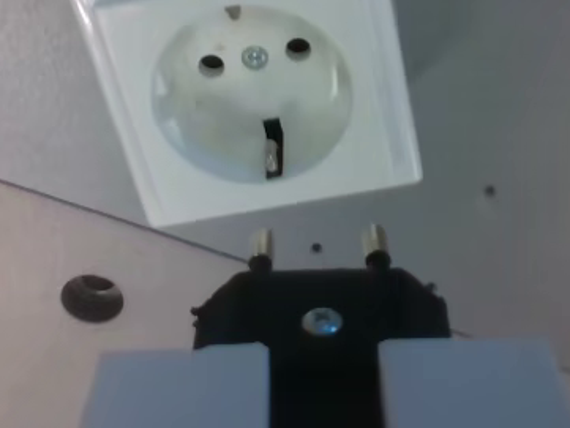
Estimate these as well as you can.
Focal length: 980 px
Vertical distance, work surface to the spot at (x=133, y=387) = 14.1 cm
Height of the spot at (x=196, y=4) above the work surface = 5.1 cm
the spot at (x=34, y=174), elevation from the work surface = 0.0 cm
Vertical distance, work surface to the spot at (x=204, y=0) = 5.1 cm
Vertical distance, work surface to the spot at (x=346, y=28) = 5.0 cm
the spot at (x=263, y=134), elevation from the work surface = 3.7 cm
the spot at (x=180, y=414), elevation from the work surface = 14.4 cm
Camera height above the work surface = 21.8 cm
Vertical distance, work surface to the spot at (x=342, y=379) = 13.6 cm
